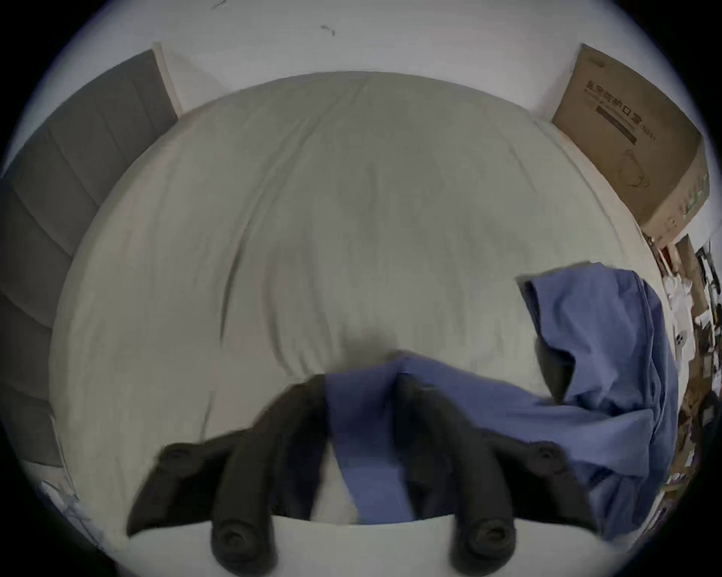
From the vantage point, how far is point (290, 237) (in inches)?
5.59

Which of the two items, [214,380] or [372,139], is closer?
[214,380]

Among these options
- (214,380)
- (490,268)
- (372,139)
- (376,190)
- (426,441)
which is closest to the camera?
(426,441)

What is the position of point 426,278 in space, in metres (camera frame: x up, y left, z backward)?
(0.007, -0.041, -0.130)

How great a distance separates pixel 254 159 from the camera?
0.622 feet

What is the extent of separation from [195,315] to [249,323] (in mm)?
46

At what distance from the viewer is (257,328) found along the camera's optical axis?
0.12 m

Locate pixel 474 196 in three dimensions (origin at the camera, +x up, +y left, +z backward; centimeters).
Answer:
(8.4, -10.3, -16.5)

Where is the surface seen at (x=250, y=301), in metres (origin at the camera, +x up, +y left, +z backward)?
(-0.008, 0.069, -0.123)

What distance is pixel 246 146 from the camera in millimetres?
205

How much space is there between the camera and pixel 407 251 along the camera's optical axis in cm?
13.8

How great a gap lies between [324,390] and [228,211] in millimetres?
165

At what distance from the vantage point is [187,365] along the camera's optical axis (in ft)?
0.34

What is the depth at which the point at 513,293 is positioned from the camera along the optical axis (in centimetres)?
12.7

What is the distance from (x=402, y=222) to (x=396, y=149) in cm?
11.0

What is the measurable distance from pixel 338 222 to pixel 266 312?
79 millimetres

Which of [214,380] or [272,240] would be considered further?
[272,240]

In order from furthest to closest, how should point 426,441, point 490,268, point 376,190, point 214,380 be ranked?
point 376,190 > point 490,268 > point 214,380 > point 426,441

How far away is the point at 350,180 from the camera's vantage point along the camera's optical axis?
16.8cm

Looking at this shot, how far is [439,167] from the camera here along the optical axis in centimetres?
18.1

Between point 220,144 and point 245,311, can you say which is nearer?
point 245,311

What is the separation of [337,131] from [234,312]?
0.23 meters

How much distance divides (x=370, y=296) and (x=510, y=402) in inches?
4.41
